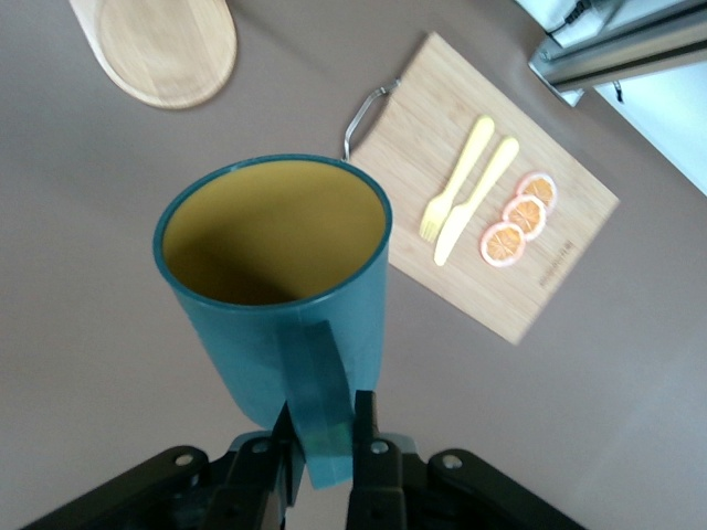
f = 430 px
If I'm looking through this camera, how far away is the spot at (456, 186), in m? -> 0.505
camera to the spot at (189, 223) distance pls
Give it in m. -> 0.153
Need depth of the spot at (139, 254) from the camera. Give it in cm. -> 47.2
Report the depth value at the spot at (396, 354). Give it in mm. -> 568
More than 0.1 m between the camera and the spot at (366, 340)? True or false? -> true
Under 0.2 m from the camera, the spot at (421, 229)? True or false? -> false
